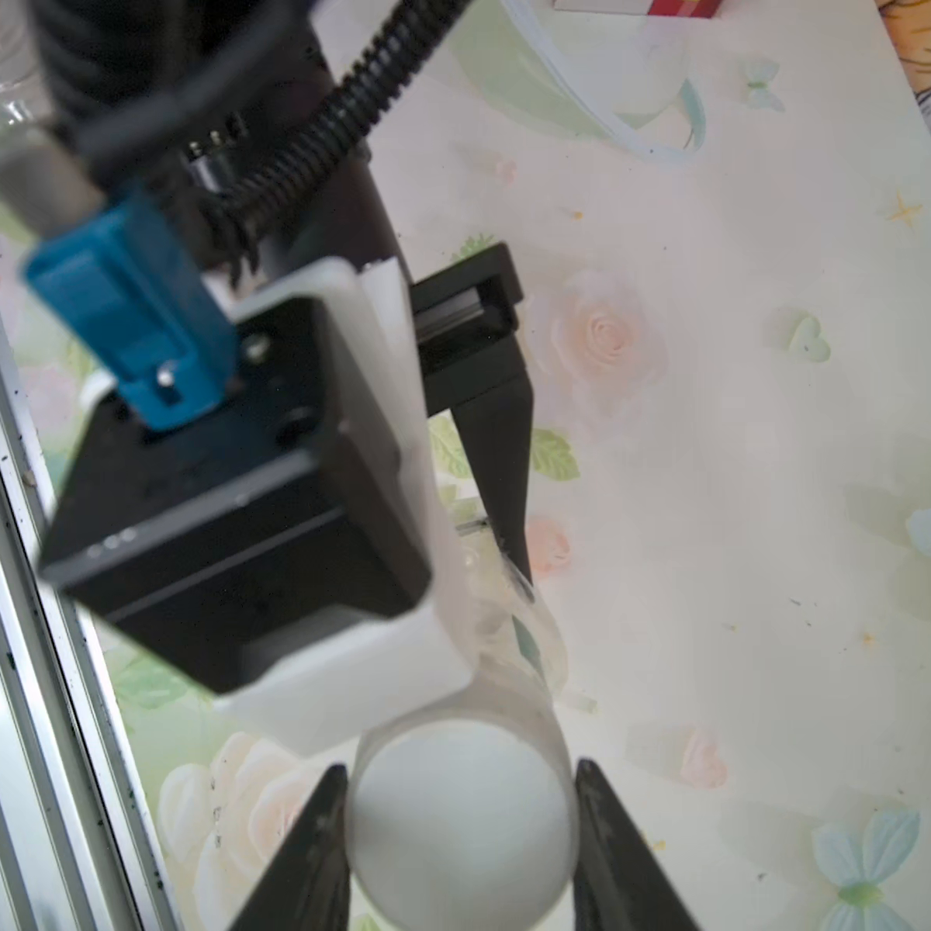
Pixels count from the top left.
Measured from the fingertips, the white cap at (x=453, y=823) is 0.5 in away.
